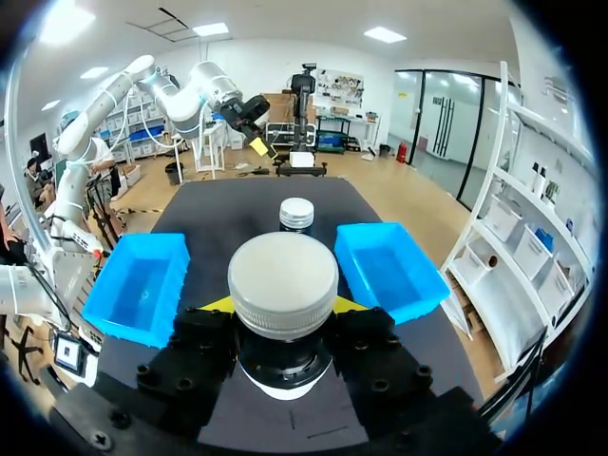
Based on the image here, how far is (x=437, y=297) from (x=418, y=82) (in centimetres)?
468.4

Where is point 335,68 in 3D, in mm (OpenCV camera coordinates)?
(921, -3289, 3306)

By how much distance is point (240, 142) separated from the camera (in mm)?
3769

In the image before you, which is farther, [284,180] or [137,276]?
[284,180]

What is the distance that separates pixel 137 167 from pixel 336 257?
10.965 ft

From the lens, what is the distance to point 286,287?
6.2 centimetres

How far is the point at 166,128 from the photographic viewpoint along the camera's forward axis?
3.162 meters

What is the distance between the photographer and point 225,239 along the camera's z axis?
47.1 centimetres

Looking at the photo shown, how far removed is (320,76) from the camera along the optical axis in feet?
11.144

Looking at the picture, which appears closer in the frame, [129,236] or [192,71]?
[129,236]

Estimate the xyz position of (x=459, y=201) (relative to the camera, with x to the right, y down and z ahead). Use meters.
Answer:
(2.861, -0.352, 2.564)

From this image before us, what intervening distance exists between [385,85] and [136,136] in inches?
223.03

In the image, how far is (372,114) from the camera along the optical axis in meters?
3.919

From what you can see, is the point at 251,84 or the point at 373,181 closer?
the point at 373,181

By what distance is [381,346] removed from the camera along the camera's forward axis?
0.063 m

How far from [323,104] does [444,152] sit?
8.802 ft

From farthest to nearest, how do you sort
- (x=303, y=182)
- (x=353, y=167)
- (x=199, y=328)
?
(x=353, y=167)
(x=303, y=182)
(x=199, y=328)

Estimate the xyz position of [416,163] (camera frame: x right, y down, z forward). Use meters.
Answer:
(2.639, -1.249, 3.575)

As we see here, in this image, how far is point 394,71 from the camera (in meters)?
3.306

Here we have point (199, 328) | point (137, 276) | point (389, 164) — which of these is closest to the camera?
point (199, 328)

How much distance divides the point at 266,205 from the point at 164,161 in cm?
354.8

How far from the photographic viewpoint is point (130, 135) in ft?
9.600

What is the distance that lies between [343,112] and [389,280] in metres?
4.456
